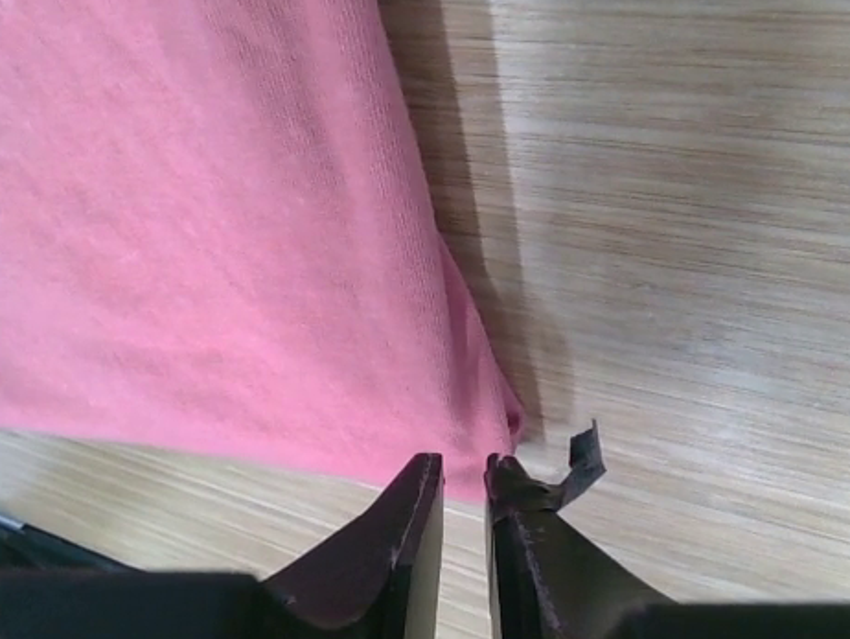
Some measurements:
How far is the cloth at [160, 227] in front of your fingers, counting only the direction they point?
roughly 4.8 cm

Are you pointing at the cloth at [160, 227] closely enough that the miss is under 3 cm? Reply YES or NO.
NO

